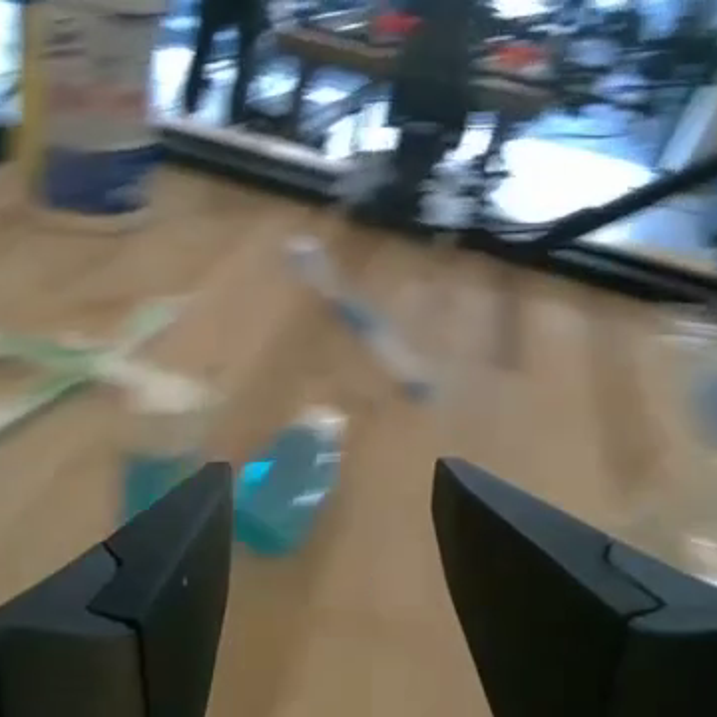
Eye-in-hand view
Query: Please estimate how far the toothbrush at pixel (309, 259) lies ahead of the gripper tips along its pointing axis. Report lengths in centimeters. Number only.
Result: 44.1
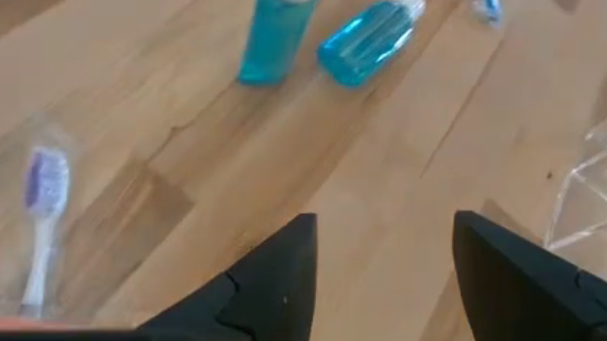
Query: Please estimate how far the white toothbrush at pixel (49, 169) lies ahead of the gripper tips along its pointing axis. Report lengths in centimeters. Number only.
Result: 9.8
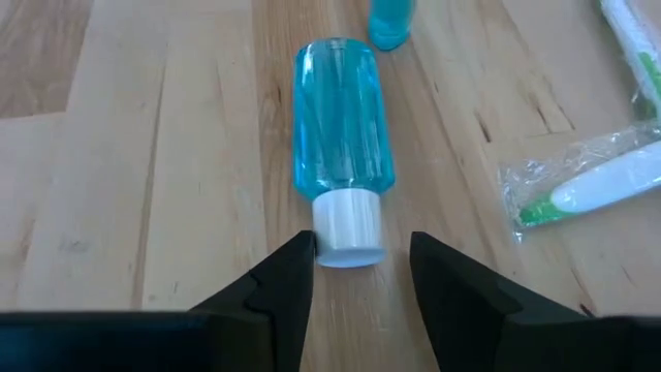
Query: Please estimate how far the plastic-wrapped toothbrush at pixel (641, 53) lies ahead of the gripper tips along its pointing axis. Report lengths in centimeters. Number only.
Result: 6.0
